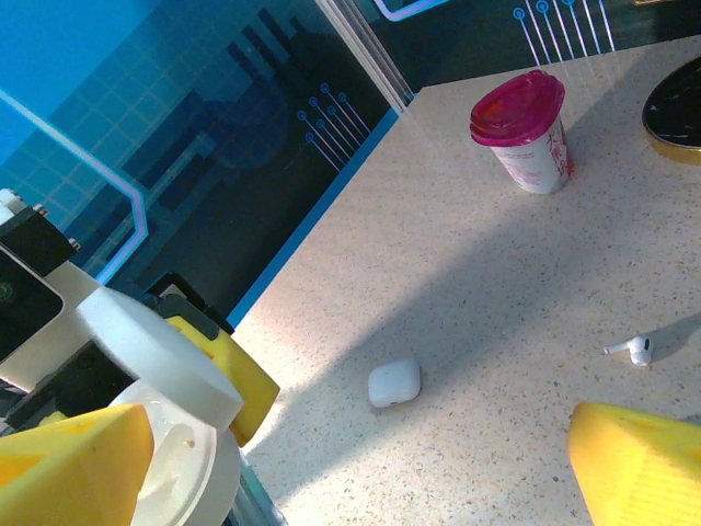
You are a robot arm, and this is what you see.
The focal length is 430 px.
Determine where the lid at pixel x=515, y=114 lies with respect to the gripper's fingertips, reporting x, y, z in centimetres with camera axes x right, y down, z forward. (16.2, -18.8, 33.4)
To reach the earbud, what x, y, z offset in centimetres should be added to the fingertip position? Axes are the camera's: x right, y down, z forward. (21.5, 2.4, 22.7)
